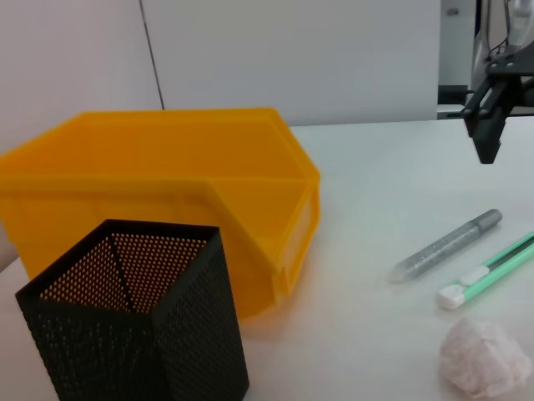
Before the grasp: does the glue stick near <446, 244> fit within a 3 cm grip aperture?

Yes.

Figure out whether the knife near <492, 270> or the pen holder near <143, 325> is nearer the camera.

pen holder

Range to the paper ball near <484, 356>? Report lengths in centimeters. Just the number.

27.0

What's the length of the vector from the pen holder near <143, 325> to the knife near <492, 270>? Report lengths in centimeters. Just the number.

26.7

